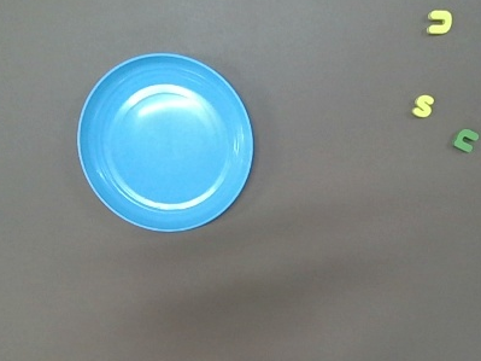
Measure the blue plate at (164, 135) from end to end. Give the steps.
True size ≈ 19.6 cm
Endpoints: (165, 54), (165, 231)
Size in the image = 231 − 54 = 177 px
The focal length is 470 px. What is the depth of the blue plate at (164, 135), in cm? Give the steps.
Depth = focal length × true size ÷ size in the image = 470 × 19.6 ÷ 177 = 52.0 cm
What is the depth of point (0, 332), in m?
0.612
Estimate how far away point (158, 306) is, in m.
0.604
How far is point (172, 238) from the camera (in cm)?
58.0
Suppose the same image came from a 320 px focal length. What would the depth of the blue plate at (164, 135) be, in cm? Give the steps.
Depth = focal length × true size ÷ size in the image = 320 × 19.6 ÷ 177 = 35.4 cm
